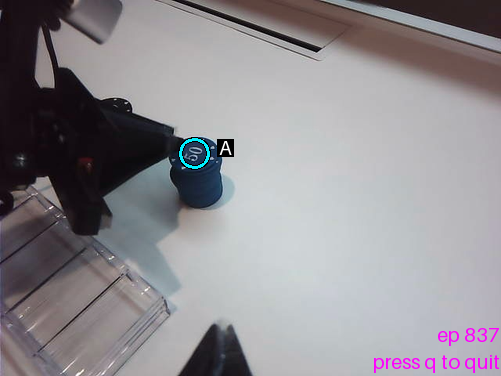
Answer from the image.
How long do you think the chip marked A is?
About 60 mm, I think.
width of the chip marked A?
About 40 mm, judging by the image.
